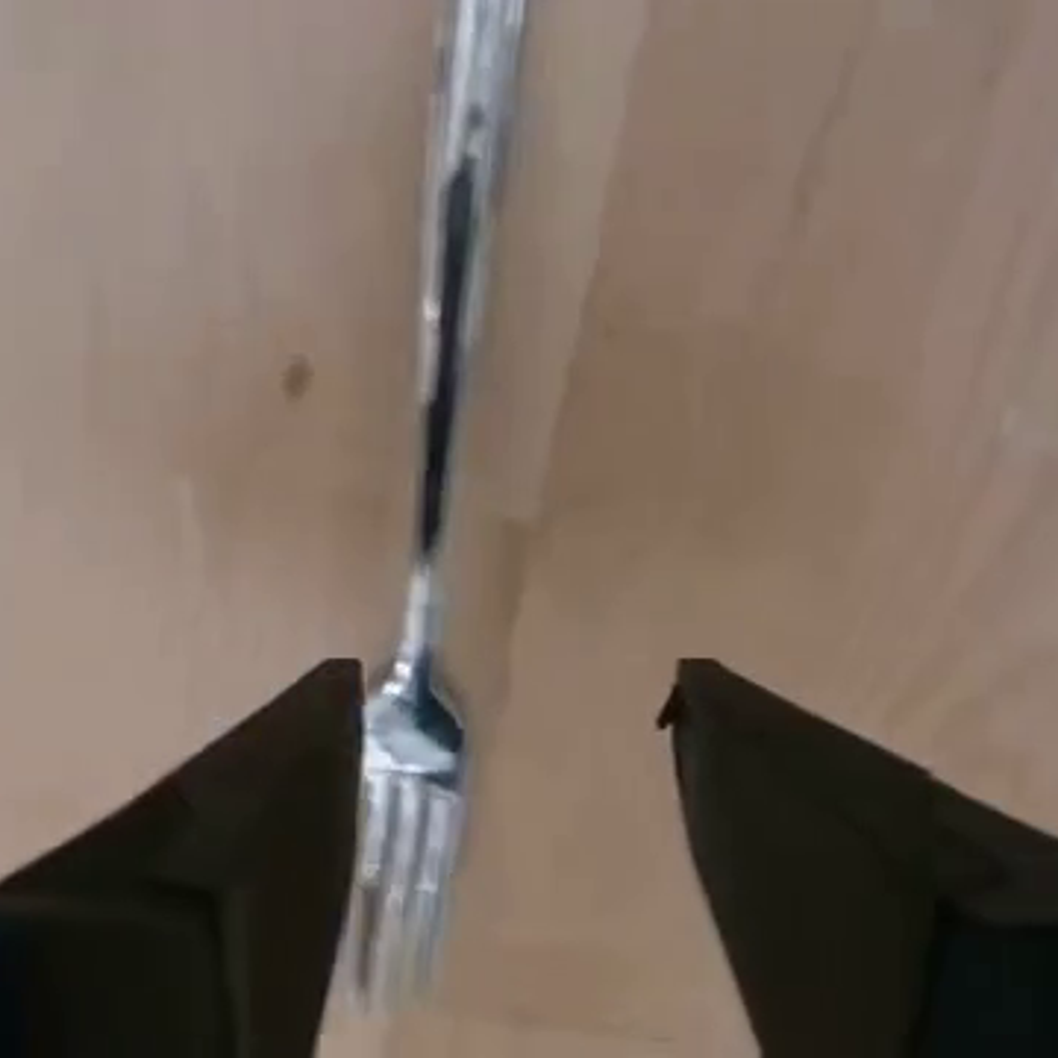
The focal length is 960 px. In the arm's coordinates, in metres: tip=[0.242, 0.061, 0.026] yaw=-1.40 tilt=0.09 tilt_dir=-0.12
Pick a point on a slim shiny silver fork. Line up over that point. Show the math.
Slim shiny silver fork: at (430, 559)
Going straight down, the gripper lands at: (507, 601)
Gap right in the image: about -0.012 m
Gap up in the image: about 0.007 m
Image right, in the arm's axes = (cos(yaw), sin(yaw)) = (cos(-1.40), sin(-1.40)) = (0.170, -0.985)
Image up, in the arm's axes = (-sin(yaw), cos(yaw)) = (0.985, 0.170)
Move = gap right * image right + gap up * image up = -0.012 * (0.170, -0.985) + 0.007 * (0.985, 0.170) = (0.005, 0.013) m
Target = tip + move = (0.242, 0.061) + (0.005, 0.013) = (0.247, 0.074) m
Length of the move = sqrt(0.005^2 + 0.013^2) = 0.014 m
Lined up before the move (within 0.02 m)? 0.014 < 0.02, so yes
